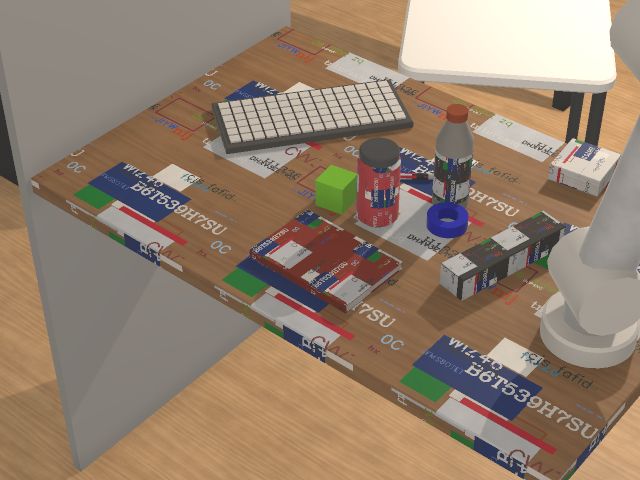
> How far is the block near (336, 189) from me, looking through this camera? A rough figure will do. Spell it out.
one hundred seventy-six centimetres
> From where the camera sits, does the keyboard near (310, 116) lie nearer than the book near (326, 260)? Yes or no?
no
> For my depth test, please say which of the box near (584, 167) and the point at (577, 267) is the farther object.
the box near (584, 167)
